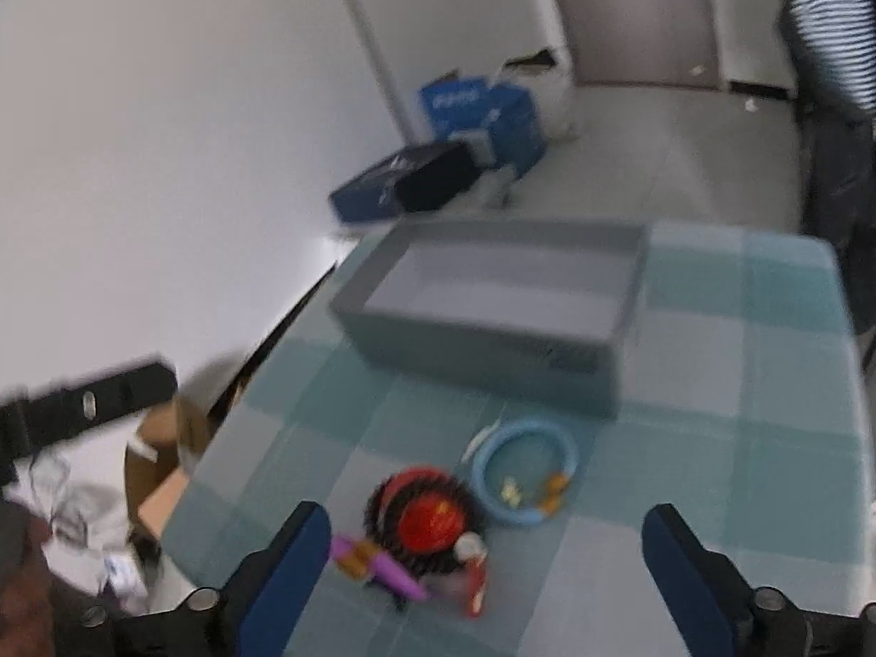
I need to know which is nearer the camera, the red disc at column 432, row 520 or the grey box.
the red disc
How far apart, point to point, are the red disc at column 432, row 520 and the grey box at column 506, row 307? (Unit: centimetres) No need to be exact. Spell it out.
sixteen centimetres
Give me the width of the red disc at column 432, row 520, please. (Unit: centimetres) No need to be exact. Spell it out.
three centimetres
